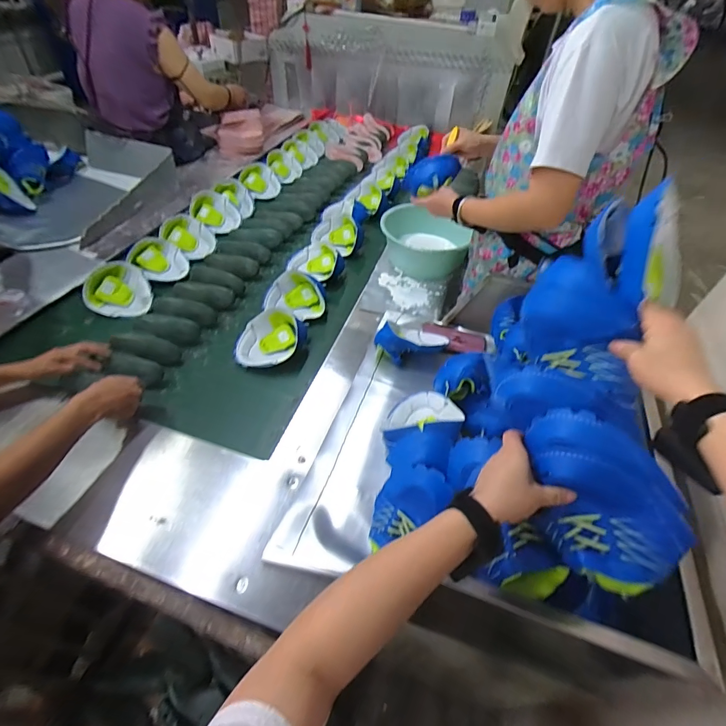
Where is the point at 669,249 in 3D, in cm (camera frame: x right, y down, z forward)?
(36.7, -13.6, 46.6)

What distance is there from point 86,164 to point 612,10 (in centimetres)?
156.2

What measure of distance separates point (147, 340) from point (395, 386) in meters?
0.635

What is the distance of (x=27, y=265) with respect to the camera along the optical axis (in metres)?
1.125

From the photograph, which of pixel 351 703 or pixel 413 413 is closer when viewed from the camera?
pixel 413 413

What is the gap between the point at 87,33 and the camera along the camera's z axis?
121.3cm

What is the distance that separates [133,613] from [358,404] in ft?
2.979

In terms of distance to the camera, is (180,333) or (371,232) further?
(371,232)

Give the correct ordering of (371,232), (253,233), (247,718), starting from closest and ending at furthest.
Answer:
(247,718) < (253,233) < (371,232)

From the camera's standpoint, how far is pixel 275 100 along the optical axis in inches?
83.56

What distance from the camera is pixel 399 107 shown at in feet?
6.657

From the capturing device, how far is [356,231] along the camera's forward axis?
1.360 metres

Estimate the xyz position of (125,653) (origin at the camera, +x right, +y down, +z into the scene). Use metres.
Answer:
(-0.660, 0.807, 1.082)

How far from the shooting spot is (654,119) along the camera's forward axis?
0.724 meters

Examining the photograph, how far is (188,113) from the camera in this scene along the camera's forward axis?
5.594ft

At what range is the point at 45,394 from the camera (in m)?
1.038

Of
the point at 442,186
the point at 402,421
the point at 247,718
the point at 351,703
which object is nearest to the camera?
the point at 247,718

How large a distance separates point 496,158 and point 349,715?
1472 millimetres

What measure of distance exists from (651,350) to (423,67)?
2.065 meters

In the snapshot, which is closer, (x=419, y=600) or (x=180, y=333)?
(x=419, y=600)

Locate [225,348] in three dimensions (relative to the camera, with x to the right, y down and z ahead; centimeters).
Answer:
(-35.4, -3.8, 100.3)

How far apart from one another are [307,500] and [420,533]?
1.263ft

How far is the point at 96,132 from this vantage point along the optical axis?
4.438 feet
